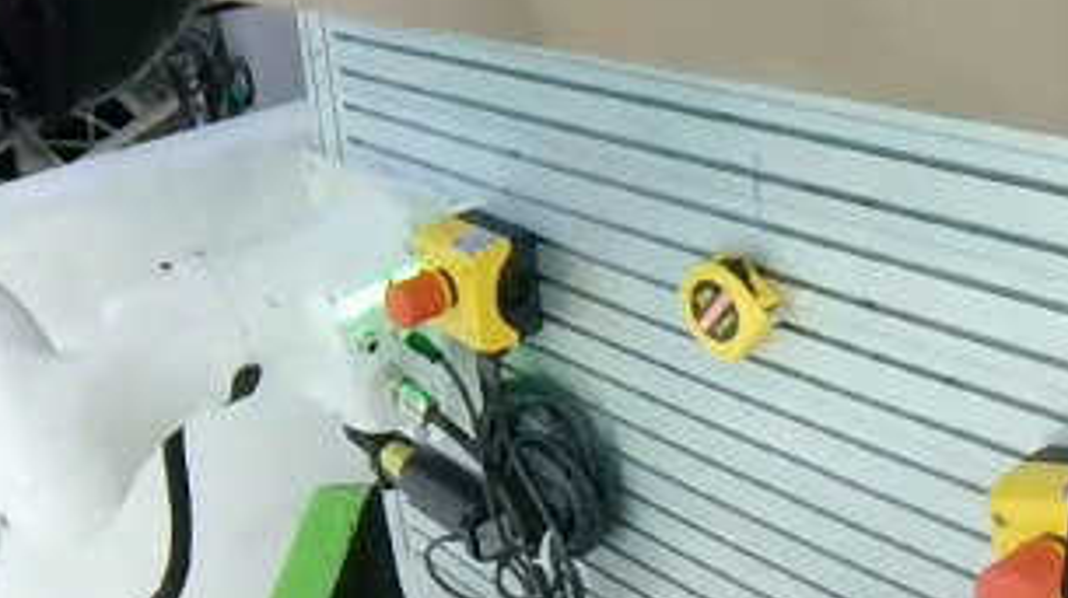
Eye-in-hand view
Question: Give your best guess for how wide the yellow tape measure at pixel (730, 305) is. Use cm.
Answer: 6.1 centimetres

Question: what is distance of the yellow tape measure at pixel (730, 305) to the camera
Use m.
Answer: 0.739 metres

